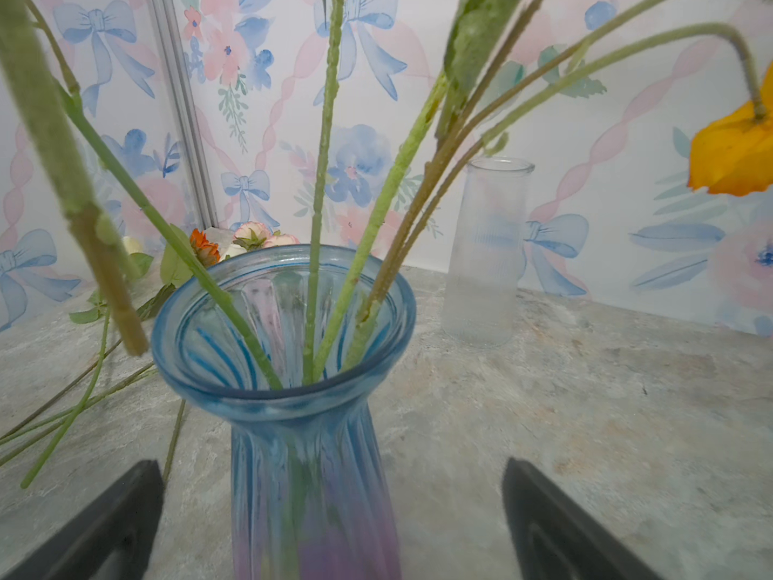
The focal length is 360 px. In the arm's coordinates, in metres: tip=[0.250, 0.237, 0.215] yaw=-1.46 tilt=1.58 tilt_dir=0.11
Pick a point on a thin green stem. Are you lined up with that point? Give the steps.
Thin green stem: pixel (67, 423)
Going straight down, the gripper lands: below the picture
Gap right in the picture ~ -0.289 m
Gap up in the picture ~ 0.217 m
Picture right, in the arm's axes = (cos(yaw), sin(yaw)) = (cos(-1.46), sin(-1.46)) = (0.111, -0.994)
Picture up, in the arm's axes = (-sin(yaw), cos(yaw)) = (0.994, 0.111)
Move = gap right * picture right + gap up * picture up = -0.289 * (0.111, -0.994) + 0.217 * (0.994, 0.111) = (0.184, 0.311) m
New position = tip + move = (0.250, 0.237) + (0.184, 0.311) = (0.434, 0.548) m
Distance to move = sqrt(0.184**2 + 0.311**2) = 0.361 m
Lined up (within 0.02 m)? 0.361 >= 0.02, so no
